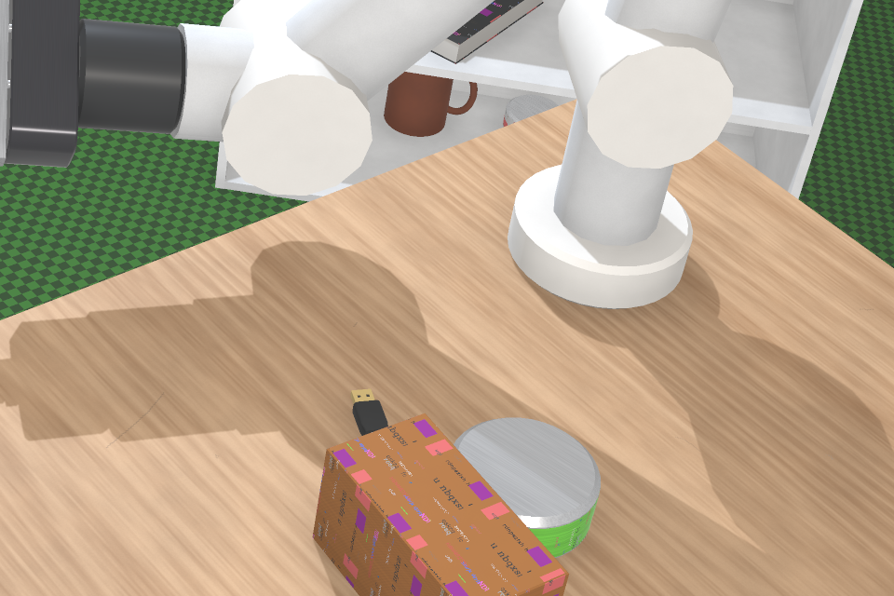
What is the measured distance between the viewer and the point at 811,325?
4.300 feet

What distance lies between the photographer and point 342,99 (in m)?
1.190

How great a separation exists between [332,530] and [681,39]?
0.351 m

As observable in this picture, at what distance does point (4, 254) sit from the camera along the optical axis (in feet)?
8.417

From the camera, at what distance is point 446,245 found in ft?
4.320

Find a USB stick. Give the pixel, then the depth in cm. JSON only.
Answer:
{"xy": [367, 412], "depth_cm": 117.1}

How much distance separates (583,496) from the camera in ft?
3.633

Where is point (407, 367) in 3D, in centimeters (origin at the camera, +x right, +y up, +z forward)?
(-2.4, -4.1, 122.0)

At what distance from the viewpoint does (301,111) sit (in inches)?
46.91

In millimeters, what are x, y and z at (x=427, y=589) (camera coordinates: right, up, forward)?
(-9, -144, 1010)

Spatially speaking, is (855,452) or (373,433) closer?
(373,433)

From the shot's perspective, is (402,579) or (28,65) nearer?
(402,579)

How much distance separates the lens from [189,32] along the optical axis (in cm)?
120.0

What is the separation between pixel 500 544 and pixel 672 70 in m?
0.320

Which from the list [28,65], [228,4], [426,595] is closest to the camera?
[426,595]

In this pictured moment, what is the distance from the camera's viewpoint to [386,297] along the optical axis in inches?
49.88

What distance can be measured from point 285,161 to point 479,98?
1.782 m

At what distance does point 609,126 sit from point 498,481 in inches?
9.22
